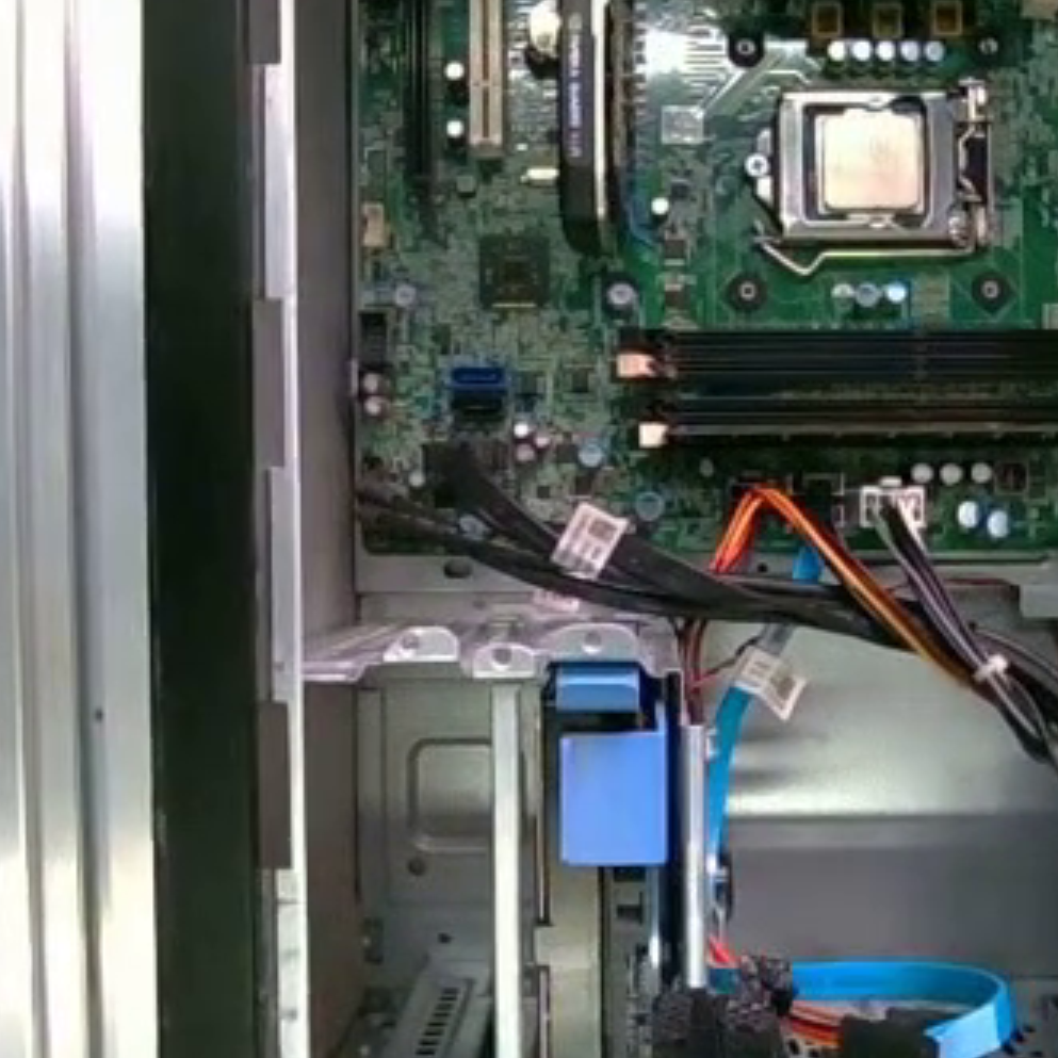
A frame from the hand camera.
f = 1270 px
Prompt: Suppose a sheet of paper hides the photo's left half. Would most of the motherboard @ column 755, row 68 be hidden?
Response: No

Prompt: To tow the motherboard @ column 755, row 68 toward the nearer side edge of the picture, do you pull it left?
Response: No

